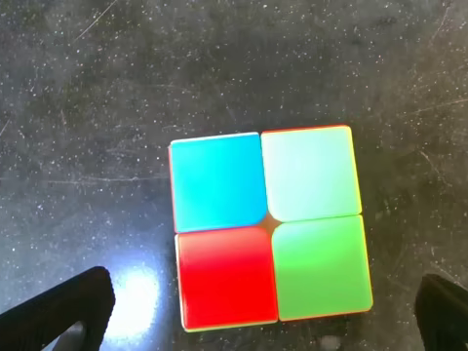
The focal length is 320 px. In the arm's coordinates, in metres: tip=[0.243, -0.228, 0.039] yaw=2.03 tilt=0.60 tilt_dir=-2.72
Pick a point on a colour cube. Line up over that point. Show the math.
Colour cube: at (271, 229)
Where the gripper would land: (265, 291)
Offset right in the image ≈ 0.000 m
Offset up in the image ≈ 0.019 m
Image right, in the arm's axes = (cos(yaw), sin(yaw)) = (cos(2.03), sin(2.03)) = (-0.443, 0.896)
Image up, in the arm's axes = (-sin(yaw), cos(yaw)) = (-0.896, -0.443)
Move = offset right × image right + offset up × image up = 0.000 × (-0.443, 0.896) + 0.019 × (-0.896, -0.443) = (-0.017, -0.008) m
Target = tip + move = (0.243, -0.228) + (-0.017, -0.008) = (0.226, -0.236) m
Length of the move = √((-0.017)² + (-0.008)²) = 0.019 m
Lined up already (within 0.02 m)? 0.019 < 0.02, so yes
